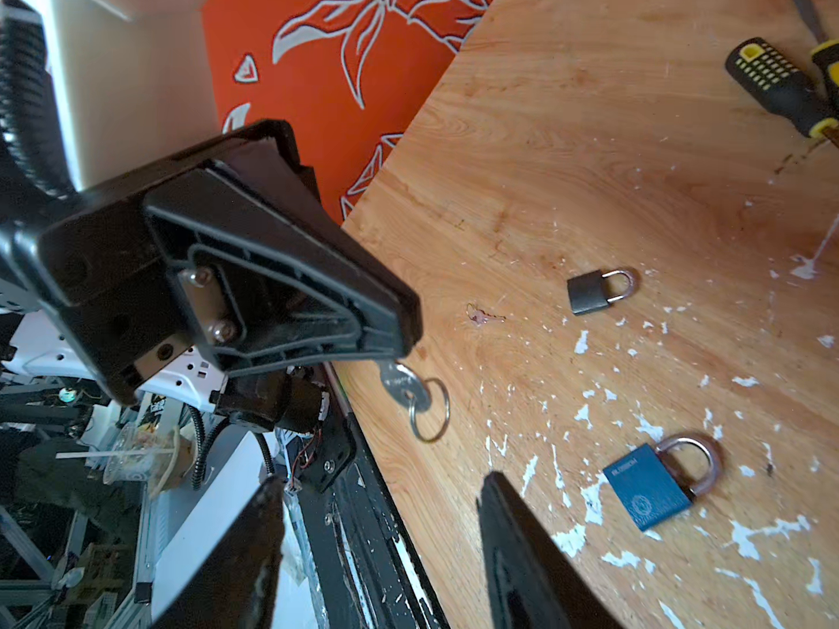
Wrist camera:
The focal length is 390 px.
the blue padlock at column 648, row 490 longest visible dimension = 6.6 centimetres.
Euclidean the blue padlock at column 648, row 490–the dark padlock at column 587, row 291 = 14.1 centimetres.
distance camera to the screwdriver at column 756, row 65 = 29.2 centimetres.
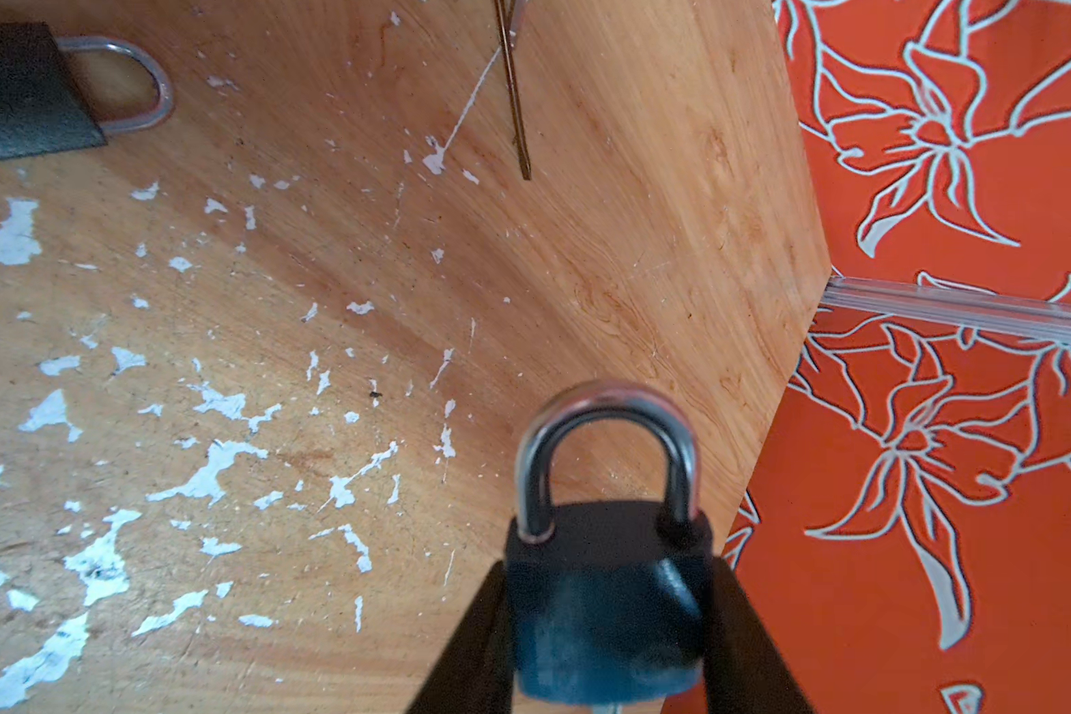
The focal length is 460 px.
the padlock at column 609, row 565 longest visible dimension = 5.7 centimetres.
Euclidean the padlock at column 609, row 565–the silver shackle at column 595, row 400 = 2.8 centimetres.
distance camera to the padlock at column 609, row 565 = 7.9 centimetres.
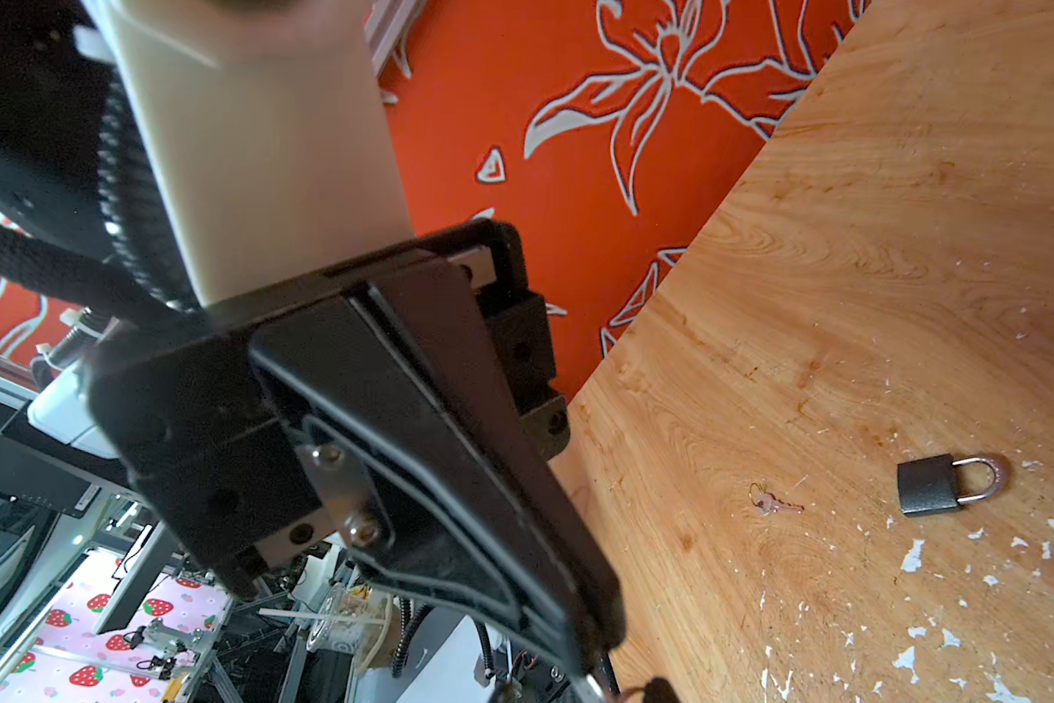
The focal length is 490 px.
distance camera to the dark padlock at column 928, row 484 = 28.8 centimetres.
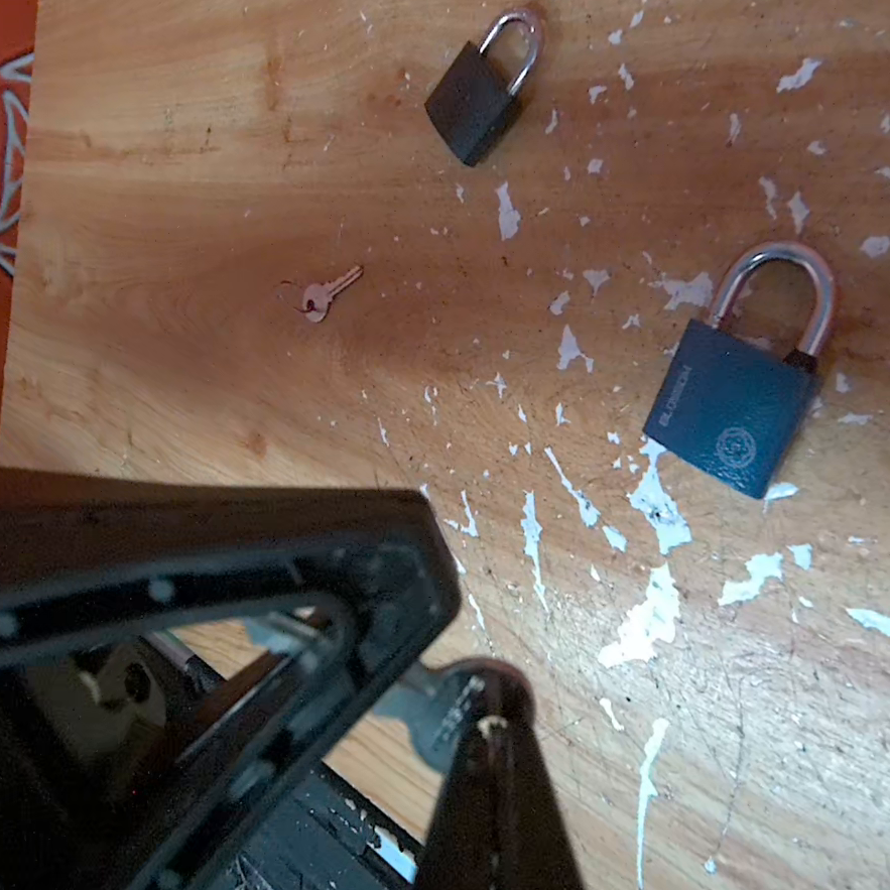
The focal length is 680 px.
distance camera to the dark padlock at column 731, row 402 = 18.3 centimetres.
